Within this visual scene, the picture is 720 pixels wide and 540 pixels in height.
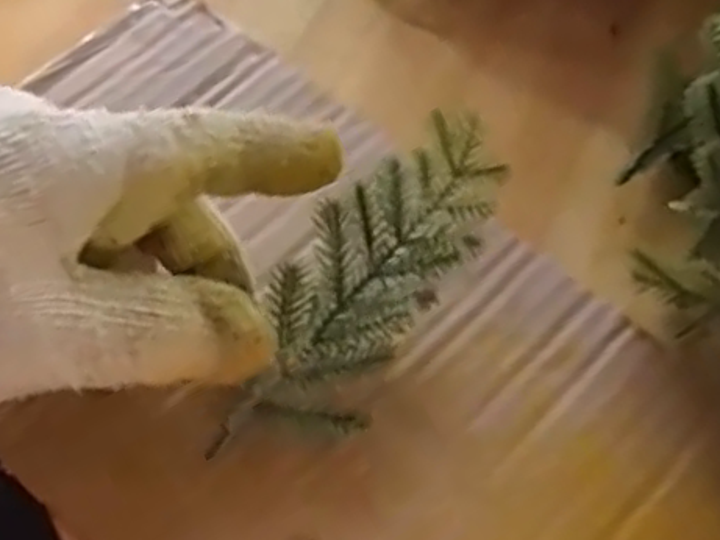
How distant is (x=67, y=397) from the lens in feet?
1.003

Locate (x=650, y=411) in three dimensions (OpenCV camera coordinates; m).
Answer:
(0.091, 0.044, 0.302)

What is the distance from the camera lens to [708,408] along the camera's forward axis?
0.988ft

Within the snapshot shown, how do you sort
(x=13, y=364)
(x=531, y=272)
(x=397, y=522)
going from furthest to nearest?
(x=531, y=272)
(x=397, y=522)
(x=13, y=364)

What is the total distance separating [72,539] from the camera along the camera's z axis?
289 mm

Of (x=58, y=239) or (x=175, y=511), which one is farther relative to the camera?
(x=175, y=511)

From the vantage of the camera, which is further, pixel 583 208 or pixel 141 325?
pixel 583 208

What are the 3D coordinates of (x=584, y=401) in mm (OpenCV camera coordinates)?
(71, 41, 303)

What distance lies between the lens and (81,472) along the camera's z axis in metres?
0.296

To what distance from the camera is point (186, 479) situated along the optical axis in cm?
29.4

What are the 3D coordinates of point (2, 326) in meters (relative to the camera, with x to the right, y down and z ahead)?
(-0.086, 0.014, 0.233)

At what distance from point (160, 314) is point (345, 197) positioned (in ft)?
0.250

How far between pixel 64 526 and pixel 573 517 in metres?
0.153

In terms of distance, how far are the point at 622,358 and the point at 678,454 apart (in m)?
0.035

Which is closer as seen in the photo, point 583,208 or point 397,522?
point 397,522

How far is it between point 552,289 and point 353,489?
9.6 cm

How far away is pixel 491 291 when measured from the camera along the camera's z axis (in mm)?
325

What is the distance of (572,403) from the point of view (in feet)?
0.995

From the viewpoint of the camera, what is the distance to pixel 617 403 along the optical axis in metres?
0.303

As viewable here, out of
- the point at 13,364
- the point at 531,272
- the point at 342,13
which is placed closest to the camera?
the point at 13,364

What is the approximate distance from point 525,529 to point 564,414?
0.130ft

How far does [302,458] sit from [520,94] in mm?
168

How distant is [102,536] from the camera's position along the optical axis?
11.35 inches
